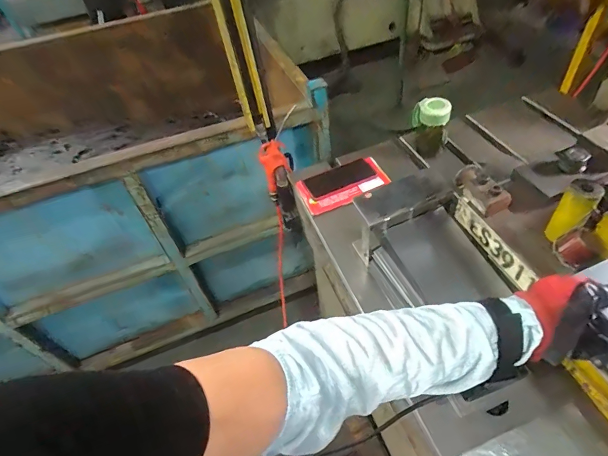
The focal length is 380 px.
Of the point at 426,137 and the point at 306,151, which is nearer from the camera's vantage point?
the point at 426,137

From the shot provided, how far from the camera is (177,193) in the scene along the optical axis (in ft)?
4.041

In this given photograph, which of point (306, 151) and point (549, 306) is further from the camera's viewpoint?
point (306, 151)

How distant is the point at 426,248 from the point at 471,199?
0.109m

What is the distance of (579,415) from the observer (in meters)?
0.499

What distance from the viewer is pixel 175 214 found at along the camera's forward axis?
129.1 centimetres

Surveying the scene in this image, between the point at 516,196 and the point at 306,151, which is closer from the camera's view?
the point at 516,196

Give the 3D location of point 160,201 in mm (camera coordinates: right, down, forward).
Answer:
(-455, -83, 1237)

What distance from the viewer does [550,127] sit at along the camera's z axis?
914 millimetres

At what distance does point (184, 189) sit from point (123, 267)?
1.161 feet

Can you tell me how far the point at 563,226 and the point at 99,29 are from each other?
1.904m

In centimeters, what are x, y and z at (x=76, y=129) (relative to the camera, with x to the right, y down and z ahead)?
(-109.5, -47.5, 189.5)

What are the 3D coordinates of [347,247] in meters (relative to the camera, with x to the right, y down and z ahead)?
(0.102, 0.045, 0.864)

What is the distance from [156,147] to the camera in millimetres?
1031

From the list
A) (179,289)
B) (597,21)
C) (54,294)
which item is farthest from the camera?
(179,289)

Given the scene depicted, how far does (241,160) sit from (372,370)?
979mm

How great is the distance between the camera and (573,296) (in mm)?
358

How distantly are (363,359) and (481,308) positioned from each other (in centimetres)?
13.3

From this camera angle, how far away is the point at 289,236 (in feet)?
4.940

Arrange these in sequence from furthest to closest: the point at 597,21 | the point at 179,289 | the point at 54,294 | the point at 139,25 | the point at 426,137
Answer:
the point at 139,25
the point at 179,289
the point at 54,294
the point at 597,21
the point at 426,137

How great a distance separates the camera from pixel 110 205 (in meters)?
1.132

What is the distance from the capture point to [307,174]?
941mm

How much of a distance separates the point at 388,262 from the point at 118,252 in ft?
3.143
